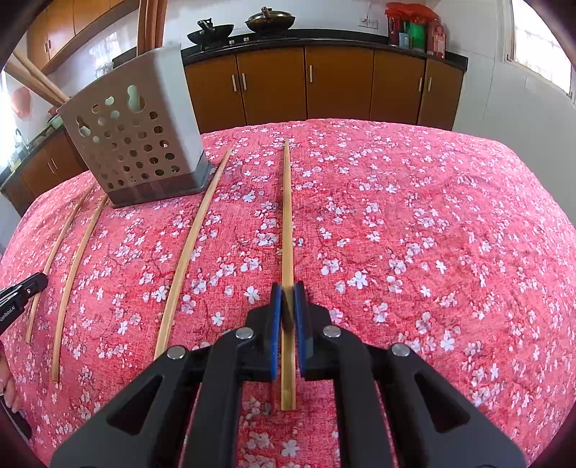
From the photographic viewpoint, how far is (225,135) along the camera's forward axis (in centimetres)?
28.2

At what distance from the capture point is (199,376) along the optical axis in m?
0.06

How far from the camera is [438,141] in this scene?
26.7cm

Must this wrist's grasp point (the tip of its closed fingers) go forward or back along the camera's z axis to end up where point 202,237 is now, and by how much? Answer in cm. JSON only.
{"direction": "forward", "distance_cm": 3.3}

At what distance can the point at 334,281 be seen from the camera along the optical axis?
13.2 cm

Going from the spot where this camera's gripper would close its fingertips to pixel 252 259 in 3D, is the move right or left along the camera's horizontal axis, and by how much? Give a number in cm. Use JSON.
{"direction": "left", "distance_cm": 2.5}

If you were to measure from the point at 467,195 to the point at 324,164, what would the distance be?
16.5 centimetres

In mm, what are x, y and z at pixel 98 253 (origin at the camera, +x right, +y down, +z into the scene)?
(-183, 19, 157)

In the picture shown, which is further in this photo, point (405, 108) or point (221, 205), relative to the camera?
point (405, 108)

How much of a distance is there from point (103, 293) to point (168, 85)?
6.79 inches

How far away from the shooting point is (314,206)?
17.7 centimetres

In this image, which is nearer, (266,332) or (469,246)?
(266,332)

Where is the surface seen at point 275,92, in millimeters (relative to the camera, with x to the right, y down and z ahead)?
(-75, -825, 1110)

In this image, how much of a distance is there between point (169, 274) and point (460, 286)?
206 mm

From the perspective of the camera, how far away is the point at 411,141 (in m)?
0.26

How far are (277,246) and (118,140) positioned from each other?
0.568ft

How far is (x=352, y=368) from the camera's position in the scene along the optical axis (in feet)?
0.18

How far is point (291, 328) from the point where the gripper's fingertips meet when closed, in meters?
0.02

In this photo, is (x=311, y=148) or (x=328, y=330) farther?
(x=311, y=148)

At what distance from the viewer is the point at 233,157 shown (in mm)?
238

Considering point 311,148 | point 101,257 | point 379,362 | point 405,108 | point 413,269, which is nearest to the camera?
point 379,362

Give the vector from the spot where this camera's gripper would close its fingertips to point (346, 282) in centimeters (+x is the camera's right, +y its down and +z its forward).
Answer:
(3.5, -0.7, 0.2)

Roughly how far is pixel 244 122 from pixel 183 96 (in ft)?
4.08

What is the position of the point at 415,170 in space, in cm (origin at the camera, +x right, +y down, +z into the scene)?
(14.0, -7.0, 21.0)

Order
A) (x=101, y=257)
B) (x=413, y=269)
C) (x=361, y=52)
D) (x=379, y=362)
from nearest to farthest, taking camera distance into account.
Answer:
(x=379, y=362)
(x=413, y=269)
(x=101, y=257)
(x=361, y=52)

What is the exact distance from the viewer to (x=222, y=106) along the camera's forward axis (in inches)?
44.82

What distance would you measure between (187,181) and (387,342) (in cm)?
20.9
